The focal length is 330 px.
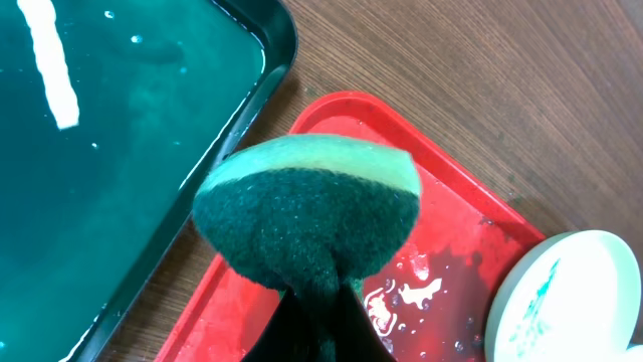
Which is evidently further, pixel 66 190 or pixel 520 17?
pixel 520 17

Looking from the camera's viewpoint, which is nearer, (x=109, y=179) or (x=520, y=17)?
(x=109, y=179)

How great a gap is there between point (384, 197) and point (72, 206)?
17.7cm

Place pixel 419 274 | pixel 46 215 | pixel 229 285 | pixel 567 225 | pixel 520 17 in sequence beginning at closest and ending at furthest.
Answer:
pixel 46 215, pixel 229 285, pixel 419 274, pixel 520 17, pixel 567 225

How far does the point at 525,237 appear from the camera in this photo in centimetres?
30.0

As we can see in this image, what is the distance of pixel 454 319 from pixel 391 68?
21.7cm

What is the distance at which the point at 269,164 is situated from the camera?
0.073 metres

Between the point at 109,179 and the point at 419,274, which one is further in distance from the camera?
the point at 419,274

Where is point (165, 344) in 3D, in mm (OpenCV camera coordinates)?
(-90, 93, 185)

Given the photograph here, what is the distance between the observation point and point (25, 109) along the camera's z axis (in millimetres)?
162

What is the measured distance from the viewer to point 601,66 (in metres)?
0.346

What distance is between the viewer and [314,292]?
3.04 inches

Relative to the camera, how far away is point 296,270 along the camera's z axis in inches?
3.00

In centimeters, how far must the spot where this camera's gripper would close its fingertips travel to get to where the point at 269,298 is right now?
13.4

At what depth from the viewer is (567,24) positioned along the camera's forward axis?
0.320m

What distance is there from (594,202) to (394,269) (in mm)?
269

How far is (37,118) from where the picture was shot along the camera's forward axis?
164 mm

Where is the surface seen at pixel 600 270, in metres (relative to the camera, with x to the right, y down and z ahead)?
(0.285, 0.091, 0.331)

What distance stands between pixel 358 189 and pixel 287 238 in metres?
0.020

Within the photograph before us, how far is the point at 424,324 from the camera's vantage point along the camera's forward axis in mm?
269

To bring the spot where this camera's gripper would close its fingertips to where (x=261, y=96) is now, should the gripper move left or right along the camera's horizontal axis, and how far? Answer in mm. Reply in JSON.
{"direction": "left", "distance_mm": 32}

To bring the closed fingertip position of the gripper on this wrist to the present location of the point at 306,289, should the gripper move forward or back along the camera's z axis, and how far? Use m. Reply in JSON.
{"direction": "back", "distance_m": 0.018}

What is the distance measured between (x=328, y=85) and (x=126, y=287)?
17.5 cm

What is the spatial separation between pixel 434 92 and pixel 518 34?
114 millimetres

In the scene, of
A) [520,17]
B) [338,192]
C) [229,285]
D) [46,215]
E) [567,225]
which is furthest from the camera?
[567,225]

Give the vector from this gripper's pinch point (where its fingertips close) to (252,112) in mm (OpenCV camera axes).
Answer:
(-36, -71, 77)

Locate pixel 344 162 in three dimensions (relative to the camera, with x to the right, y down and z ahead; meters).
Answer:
(0.005, -0.004, 0.073)
